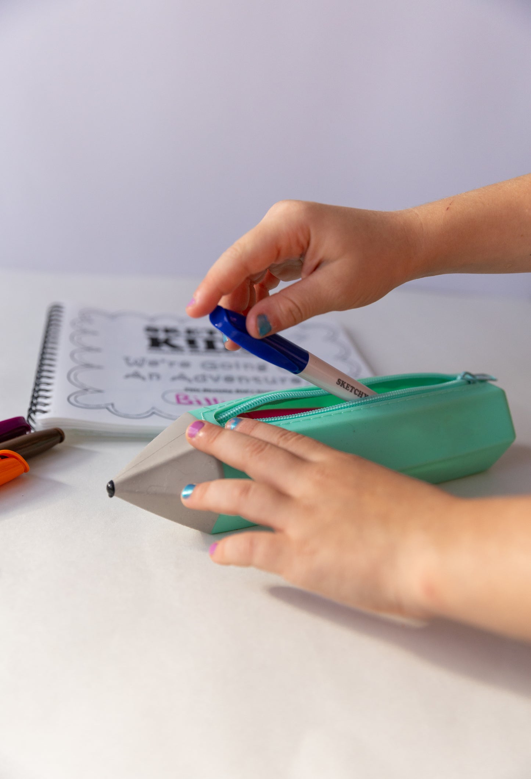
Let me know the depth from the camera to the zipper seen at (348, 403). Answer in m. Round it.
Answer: 0.40 meters.
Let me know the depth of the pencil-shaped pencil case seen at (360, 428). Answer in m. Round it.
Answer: 0.39 meters.
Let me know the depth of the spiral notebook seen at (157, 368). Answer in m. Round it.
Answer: 0.53 meters.
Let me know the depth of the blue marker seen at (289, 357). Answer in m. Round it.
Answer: 0.39 meters.
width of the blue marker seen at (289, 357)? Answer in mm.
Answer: 11 millimeters.
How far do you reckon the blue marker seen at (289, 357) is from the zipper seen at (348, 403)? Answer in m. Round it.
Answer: 0.04 meters.
